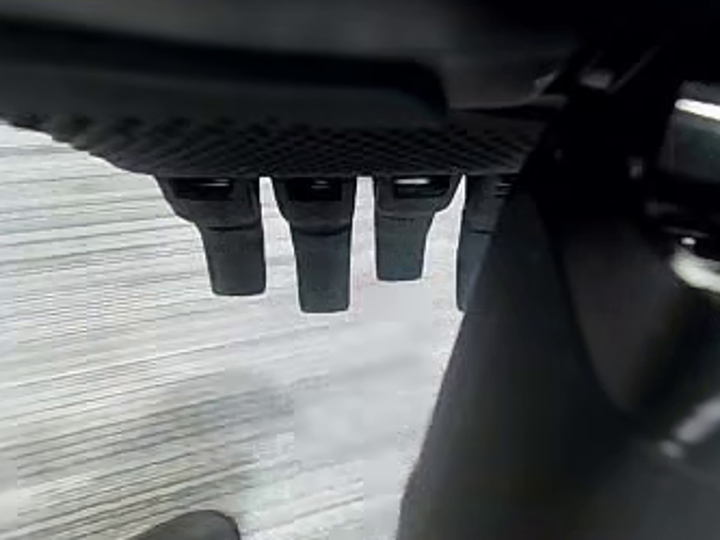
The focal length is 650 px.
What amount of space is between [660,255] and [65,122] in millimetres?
64

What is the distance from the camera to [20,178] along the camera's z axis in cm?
57.4

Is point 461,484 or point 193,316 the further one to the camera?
point 193,316

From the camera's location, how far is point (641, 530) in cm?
6.0

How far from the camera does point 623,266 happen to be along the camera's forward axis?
0.191 feet

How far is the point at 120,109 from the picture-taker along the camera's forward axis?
0.069 metres

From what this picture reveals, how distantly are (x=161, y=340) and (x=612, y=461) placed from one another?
0.550 metres

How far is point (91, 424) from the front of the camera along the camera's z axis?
551 mm

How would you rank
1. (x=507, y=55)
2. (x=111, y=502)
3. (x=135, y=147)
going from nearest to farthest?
(x=507, y=55) → (x=135, y=147) → (x=111, y=502)

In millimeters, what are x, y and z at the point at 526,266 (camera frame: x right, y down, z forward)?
(17, 0, 67)

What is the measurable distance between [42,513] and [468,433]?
55.5 cm

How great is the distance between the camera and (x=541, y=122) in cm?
7.3

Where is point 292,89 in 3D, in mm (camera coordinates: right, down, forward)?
(-6, -18, 64)

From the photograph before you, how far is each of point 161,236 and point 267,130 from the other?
53.8 cm

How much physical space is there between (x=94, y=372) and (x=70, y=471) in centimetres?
7.9

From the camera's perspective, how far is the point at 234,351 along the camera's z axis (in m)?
0.584

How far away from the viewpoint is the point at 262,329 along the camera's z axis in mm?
593

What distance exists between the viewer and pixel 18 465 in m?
0.536

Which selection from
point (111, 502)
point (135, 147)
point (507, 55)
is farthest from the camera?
point (111, 502)

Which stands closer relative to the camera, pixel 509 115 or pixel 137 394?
pixel 509 115

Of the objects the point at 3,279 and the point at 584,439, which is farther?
the point at 3,279

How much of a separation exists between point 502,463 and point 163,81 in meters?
0.052

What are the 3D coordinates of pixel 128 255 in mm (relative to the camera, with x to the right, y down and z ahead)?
(-200, -13, 580)
